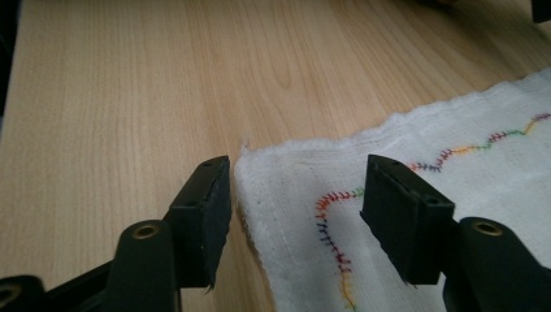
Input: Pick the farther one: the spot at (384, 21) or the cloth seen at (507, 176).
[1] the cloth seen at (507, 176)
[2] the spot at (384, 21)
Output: 2
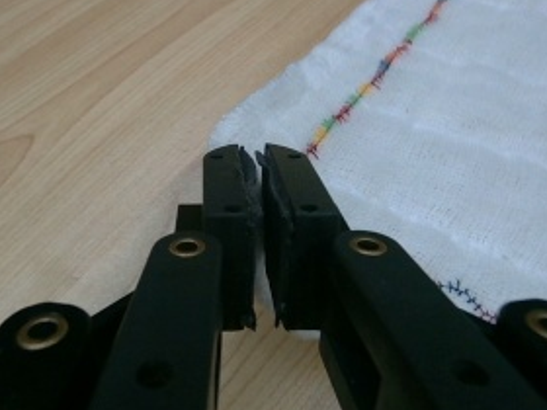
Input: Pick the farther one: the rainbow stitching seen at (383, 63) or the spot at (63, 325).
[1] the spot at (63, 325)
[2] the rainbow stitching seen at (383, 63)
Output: 2
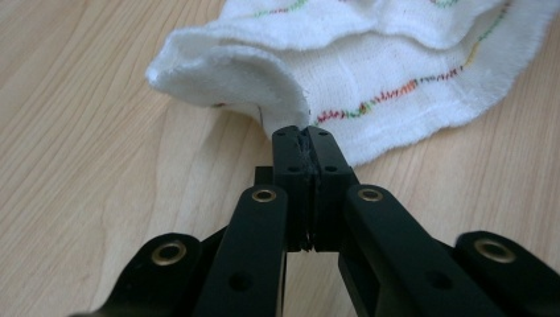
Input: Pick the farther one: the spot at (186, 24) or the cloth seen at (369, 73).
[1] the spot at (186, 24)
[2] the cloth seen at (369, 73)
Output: 1
